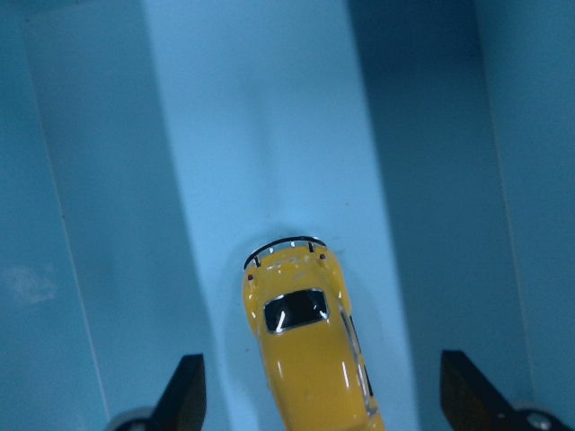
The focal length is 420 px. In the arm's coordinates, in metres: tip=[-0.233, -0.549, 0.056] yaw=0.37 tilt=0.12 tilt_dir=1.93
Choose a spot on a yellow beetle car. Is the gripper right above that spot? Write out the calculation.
Yellow beetle car: pixel (296, 300)
Going straight down, the gripper lands at: (318, 359)
Gap right in the image ≈ -0.008 m
Gap up in the image ≈ 0.024 m
Image right, in the arm's axes = (cos(yaw), sin(yaw)) = (cos(0.37), sin(0.37)) = (0.932, 0.362)
Image up, in the arm's axes = (-sin(yaw), cos(yaw)) = (-0.362, 0.932)
Move = gap right × image right + gap up × image up = -0.008 × (0.932, 0.362) + 0.024 × (-0.362, 0.932) = (-0.016, 0.019) m
New position = tip + move = (-0.233, -0.549) + (-0.016, 0.019) = (-0.249, -0.530) m
Length of the move = √((-0.016)² + 0.019²) = 0.025 m
Lined up (within 0.02 m)? 0.025 ≥ 0.02, so no
